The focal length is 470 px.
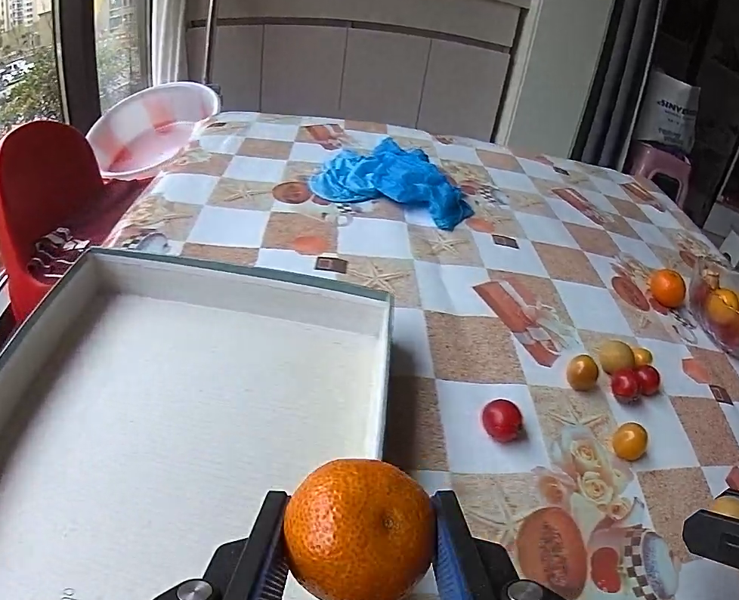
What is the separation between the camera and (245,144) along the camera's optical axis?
1.803 feet

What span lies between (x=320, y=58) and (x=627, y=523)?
164.2cm

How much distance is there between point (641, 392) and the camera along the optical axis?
0.291 metres

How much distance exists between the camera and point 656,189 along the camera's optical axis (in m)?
0.701

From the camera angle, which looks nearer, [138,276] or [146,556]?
[146,556]

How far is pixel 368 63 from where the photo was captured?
150.8 centimetres

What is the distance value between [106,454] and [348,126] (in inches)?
22.41

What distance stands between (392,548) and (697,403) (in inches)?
13.01

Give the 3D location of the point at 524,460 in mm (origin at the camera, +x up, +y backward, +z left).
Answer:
(-87, -239, -87)

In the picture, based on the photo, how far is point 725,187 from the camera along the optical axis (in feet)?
6.449

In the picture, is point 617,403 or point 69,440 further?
point 617,403

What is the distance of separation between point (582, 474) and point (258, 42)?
1644 mm

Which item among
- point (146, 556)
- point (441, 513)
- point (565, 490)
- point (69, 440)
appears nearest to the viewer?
point (441, 513)

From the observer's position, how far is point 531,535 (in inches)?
7.98

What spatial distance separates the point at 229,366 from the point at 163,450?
6.7cm

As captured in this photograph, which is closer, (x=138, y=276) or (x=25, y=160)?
(x=138, y=276)

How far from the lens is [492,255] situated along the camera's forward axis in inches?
16.11

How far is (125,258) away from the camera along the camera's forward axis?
282mm

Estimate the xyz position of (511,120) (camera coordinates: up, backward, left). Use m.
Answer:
(0.659, -1.538, -0.499)

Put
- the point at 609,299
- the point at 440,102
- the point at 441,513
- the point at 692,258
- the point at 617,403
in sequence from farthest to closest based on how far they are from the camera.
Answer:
1. the point at 440,102
2. the point at 692,258
3. the point at 609,299
4. the point at 617,403
5. the point at 441,513

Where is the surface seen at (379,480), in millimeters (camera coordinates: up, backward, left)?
(-41, -101, -2)

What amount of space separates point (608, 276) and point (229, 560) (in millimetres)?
441

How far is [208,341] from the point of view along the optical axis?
0.274m
